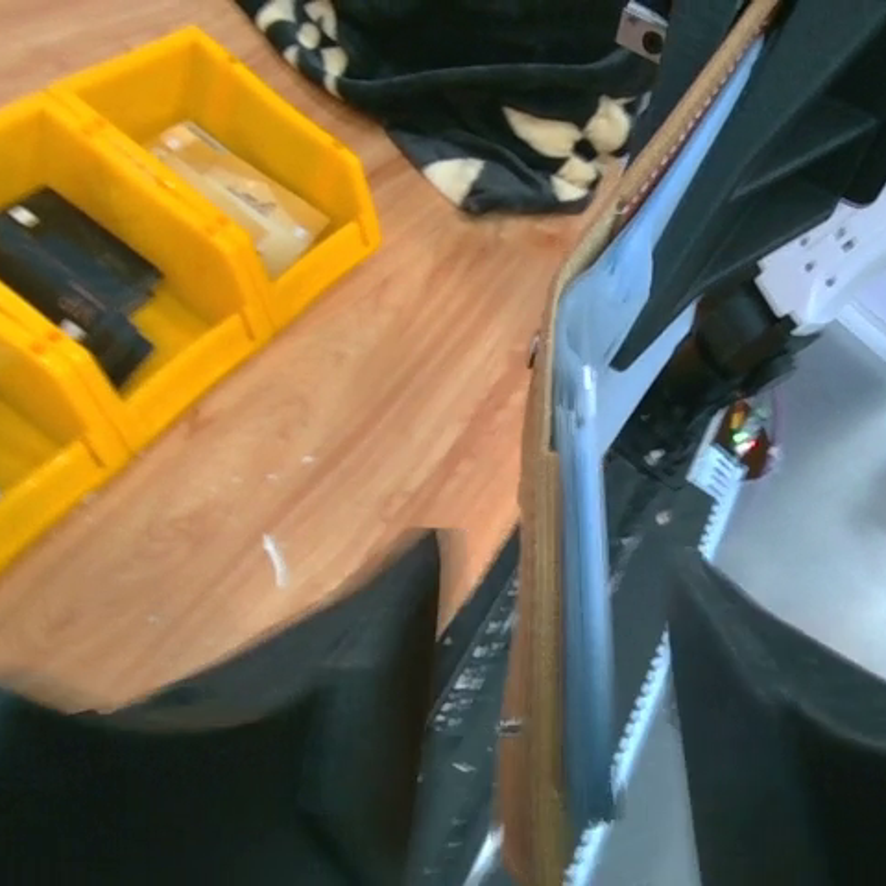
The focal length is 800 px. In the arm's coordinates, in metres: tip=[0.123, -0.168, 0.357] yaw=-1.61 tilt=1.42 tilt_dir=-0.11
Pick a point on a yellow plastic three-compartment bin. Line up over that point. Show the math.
Yellow plastic three-compartment bin: pixel (35, 442)
Going straight down, the gripper lands at: (265, 780)
Error right in the picture ~ -0.157 m
Error up in the picture ~ 0.160 m
Picture right, in the arm's axes = (cos(yaw), sin(yaw)) = (cos(-1.61), sin(-1.61)) = (-0.039, -0.999)
Picture up, in the arm's axes = (-sin(yaw), cos(yaw)) = (0.999, -0.039)
Move = error right * picture right + error up * picture up = -0.157 * (-0.039, -0.999) + 0.160 * (0.999, -0.039) = (0.166, 0.151) m
Goal = tip + move = (0.123, -0.168) + (0.166, 0.151) = (0.289, -0.017) m
Distance to move = sqrt(0.166**2 + 0.151**2) = 0.224 m
Lined up before moving (within 0.02 m)? 0.224 >= 0.02, so no
